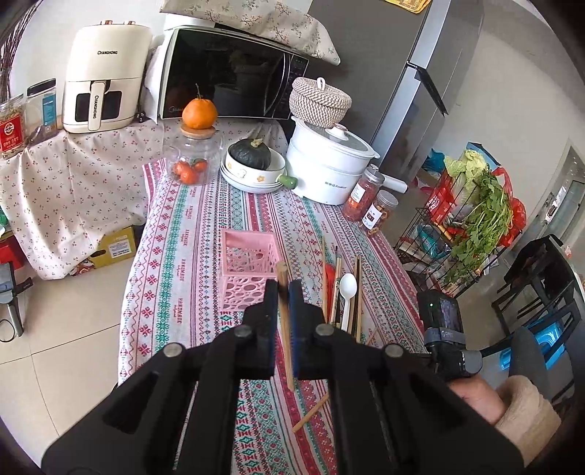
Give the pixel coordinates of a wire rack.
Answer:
(460, 227)

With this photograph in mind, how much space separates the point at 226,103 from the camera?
0.547 m

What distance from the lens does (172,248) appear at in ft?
1.138

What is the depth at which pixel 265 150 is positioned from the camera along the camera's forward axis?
0.513 metres

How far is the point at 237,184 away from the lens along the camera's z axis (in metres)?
0.504

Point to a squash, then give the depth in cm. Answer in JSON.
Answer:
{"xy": [252, 164], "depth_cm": 49.0}

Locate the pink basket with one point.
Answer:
(248, 270)

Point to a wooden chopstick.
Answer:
[284,329]

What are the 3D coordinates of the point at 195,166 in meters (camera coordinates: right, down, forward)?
(-0.216, -0.159, 0.515)

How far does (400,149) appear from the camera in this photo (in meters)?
0.764

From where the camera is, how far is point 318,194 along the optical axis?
0.567 m

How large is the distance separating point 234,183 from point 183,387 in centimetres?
48.6

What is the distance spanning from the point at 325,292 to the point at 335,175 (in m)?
0.286

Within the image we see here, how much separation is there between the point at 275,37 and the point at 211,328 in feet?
2.252

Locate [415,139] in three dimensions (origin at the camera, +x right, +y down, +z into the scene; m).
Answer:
(0.605, -0.411, 0.834)

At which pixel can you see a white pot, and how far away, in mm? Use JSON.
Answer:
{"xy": [329, 168], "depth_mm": 513}

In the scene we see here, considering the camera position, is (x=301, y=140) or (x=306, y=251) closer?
(x=306, y=251)

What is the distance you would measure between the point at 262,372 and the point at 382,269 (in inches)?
19.03

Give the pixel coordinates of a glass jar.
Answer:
(192,160)

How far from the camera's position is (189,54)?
370 mm

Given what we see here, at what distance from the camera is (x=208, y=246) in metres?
0.378

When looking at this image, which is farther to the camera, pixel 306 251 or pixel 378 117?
pixel 378 117
